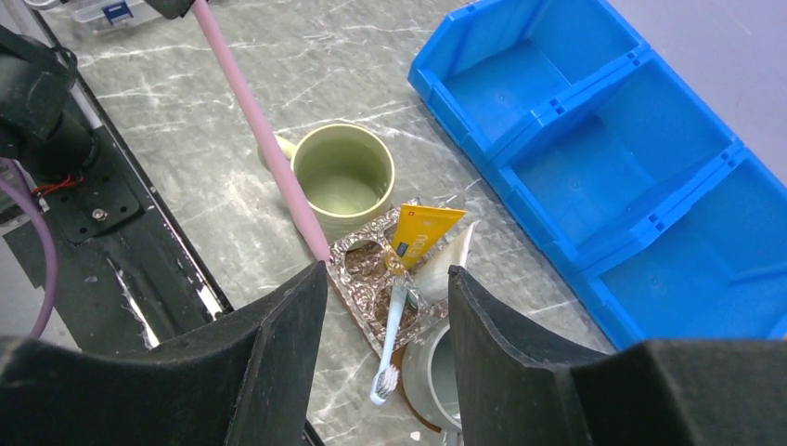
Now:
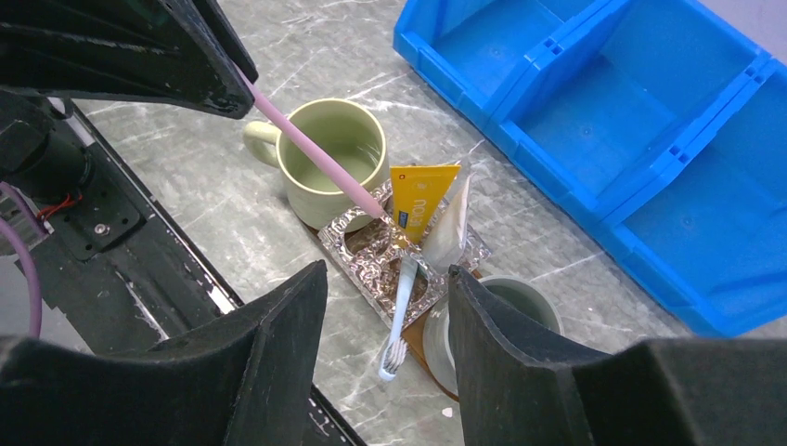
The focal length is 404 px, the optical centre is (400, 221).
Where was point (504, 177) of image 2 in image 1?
[495, 217]
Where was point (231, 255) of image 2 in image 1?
[225, 256]
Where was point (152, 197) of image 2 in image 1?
[153, 188]
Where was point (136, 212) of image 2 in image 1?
[136, 201]
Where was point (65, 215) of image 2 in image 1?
[63, 195]
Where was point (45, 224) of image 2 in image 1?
[41, 201]
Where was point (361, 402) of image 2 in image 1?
[334, 417]
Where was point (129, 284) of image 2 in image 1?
[119, 273]
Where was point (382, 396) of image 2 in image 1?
[355, 413]
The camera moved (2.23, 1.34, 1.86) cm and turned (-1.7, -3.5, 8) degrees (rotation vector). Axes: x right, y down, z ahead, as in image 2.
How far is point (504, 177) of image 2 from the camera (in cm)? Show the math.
Same point in image 1: (495, 217)
Lens distortion: small
With the camera's turn undone = (495, 217) rotated by (1.7, 3.5, -8) degrees = (519, 190)
Parallax in x = 519 − 504 = 15 px
Pixels from centre = 519 − 400 = 119 px
Depth = (focal length × move right − pixels from centre × move ahead) / parallax = (404 × 2.23 − 119 × 1.86) / 15 = (900.92 − 221.34) / 15 = 679.58 / 15 = 45.3 cm
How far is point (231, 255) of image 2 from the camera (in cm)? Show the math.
Same point in image 1: (225, 256)
Lens distortion: small
With the camera's turn undone = (225, 256) rotated by (1.7, 3.5, -8) degrees = (259, 265)
Parallax in x = 259 − 231 = 28 px
Pixels from centre = 259 − 400 = -141 px
Depth = (focal length × move right − pixels from centre × move ahead) / parallax = (404 × 2.23 − (-141) × 1.86) / 28 = (900.92 − (-262.26)) / 28 = 1163.18 / 28 = 41.5 cm
